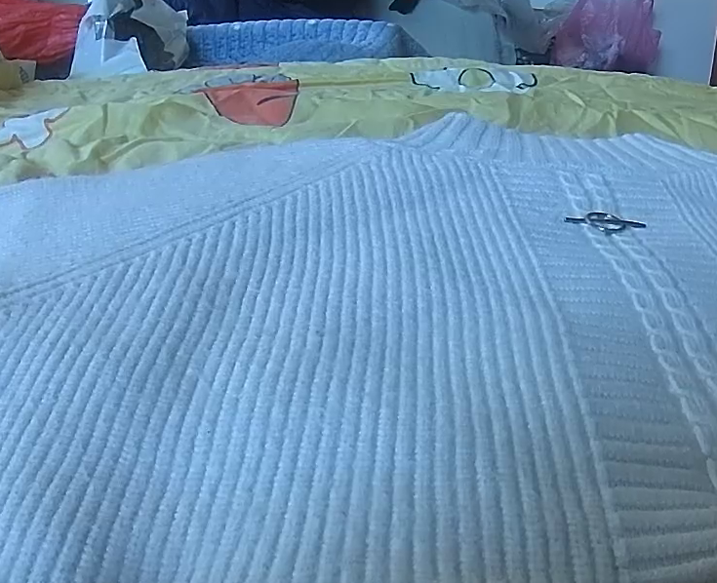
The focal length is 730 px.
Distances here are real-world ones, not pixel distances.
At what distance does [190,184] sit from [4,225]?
0.09 m

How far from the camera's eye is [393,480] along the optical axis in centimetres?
16.4

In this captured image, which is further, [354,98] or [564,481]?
[354,98]

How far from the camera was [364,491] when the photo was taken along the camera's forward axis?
0.528 feet

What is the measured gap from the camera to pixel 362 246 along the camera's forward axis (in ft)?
0.90

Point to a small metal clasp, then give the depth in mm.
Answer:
[600, 221], 310 mm

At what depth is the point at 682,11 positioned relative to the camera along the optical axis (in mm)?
1971

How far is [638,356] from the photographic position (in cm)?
21.3

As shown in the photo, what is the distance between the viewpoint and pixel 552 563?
14.1 centimetres

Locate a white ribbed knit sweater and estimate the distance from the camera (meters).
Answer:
(314, 390), 0.195 meters

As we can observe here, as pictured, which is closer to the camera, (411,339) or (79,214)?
(411,339)

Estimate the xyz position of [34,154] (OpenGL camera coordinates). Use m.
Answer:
(-0.194, 0.089, -0.408)

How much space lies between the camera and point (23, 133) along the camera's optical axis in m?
0.44

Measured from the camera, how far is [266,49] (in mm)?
778

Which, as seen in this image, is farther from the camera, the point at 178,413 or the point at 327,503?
the point at 178,413

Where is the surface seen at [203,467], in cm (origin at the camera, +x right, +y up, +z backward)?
(-3.8, -4.1, -16.9)

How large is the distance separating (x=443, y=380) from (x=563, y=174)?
196 mm

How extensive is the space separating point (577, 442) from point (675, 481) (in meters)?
0.03

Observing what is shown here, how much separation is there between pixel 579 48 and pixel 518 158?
5.424ft

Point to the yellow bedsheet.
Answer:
(608, 97)
